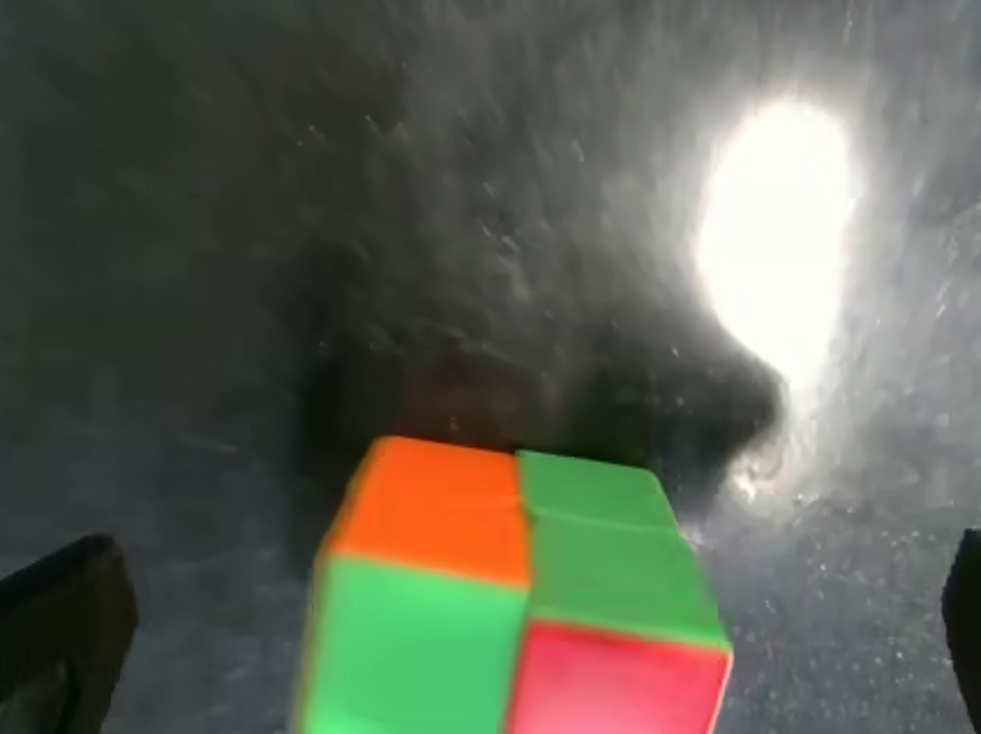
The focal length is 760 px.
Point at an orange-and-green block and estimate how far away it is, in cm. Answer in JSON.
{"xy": [513, 608], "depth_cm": 9.2}
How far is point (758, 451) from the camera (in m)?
0.14
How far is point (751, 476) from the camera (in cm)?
14.4
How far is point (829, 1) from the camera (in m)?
0.13
